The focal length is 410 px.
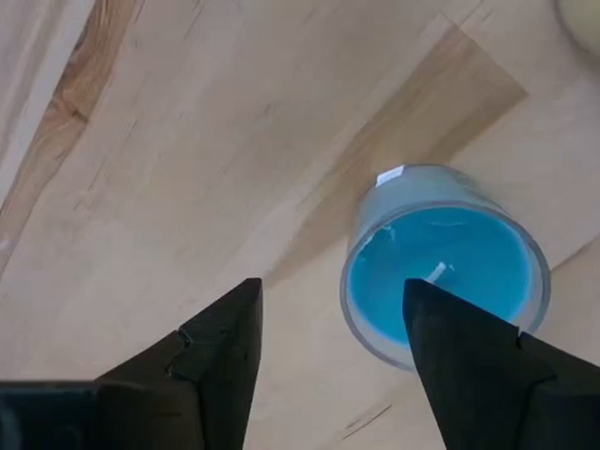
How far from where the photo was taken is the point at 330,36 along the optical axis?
125 millimetres

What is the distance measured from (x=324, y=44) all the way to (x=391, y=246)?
0.067m

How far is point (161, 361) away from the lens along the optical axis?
62 mm

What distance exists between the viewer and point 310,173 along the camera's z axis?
0.142m

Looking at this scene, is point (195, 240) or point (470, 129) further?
point (195, 240)

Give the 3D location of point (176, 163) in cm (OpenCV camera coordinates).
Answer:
(-4.5, -2.3, 14.9)

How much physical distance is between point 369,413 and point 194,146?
0.136m

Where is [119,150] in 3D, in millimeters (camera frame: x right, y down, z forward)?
(-68, -28, 151)

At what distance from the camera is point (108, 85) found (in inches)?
5.59

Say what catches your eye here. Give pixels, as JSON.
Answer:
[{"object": "glass jar", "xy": [441, 270]}]

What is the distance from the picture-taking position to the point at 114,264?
0.171m

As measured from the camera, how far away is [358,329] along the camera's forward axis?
4.44 inches

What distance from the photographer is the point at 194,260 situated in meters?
0.164

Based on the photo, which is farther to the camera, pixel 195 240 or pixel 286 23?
pixel 195 240

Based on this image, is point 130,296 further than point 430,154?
Yes

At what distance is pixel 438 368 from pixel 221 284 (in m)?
0.102

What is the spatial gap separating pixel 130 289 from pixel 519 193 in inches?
6.15

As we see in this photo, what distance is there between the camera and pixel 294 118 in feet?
0.446
